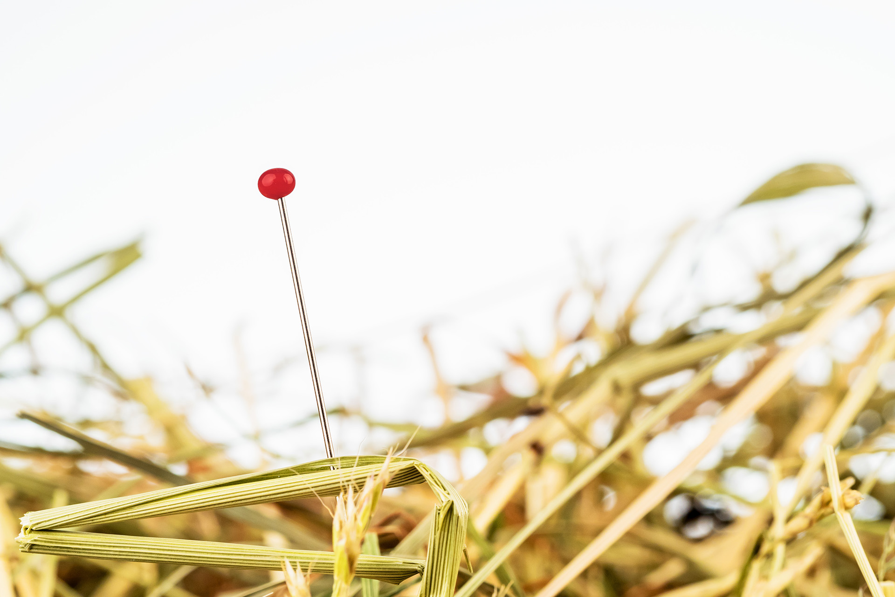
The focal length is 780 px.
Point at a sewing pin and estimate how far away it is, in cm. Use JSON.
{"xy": [277, 192], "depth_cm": 8.0}
